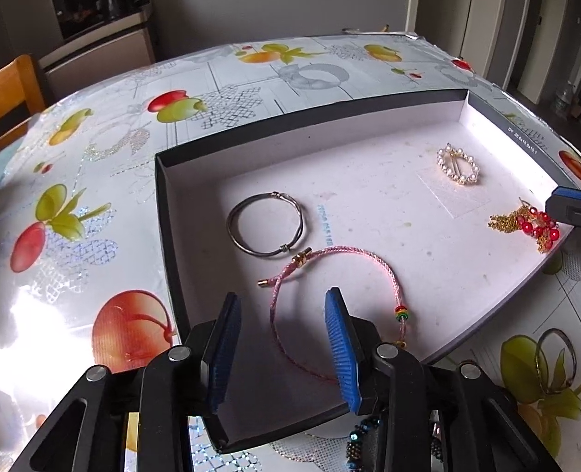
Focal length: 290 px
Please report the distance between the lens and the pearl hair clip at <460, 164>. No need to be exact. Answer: 20 cm
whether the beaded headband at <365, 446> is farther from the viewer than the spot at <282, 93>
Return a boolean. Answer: false
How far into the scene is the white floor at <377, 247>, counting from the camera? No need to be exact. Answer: 16 cm
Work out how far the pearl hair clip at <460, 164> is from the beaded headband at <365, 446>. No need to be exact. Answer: 21 cm
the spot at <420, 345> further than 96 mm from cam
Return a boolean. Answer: true
